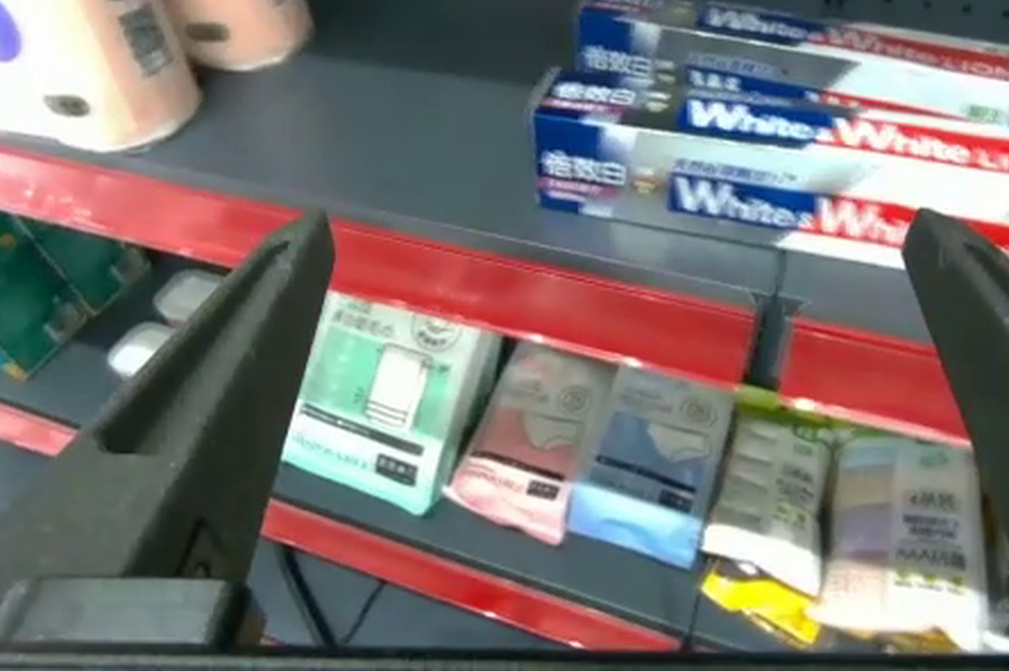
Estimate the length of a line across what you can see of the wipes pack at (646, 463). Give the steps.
Actual span ≈ 11.7 cm
Edge pixels: (587, 447), (712, 482)
Span in the image = √((712 - 587)² + (482 - 447)²) = 130 px
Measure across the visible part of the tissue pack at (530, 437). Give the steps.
Actual span ≈ 10.4 cm
Edge pixels: (482, 423), (582, 454)
Span in the image = √((582 - 482)² + (454 - 423)²) = 105 px
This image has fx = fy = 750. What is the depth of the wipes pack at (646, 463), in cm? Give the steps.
Depth = focal length · actual span / span in the image = 750 · 11.7 / 130 = 67.5 cm
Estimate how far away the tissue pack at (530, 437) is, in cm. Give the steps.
Depth = focal length · actual span / span in the image = 750 · 10.4 / 105 = 74.3 cm
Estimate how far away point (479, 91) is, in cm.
46.7
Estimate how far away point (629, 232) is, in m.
0.363
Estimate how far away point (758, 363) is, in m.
0.333
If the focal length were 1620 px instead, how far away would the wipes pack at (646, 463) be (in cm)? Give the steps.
Depth = focal length · actual span / span in the image = 1620 · 11.7 / 130 = 145.8 cm
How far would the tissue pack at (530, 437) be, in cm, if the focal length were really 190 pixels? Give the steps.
Depth = focal length · actual span / span in the image = 190 · 10.4 / 105 = 18.8 cm
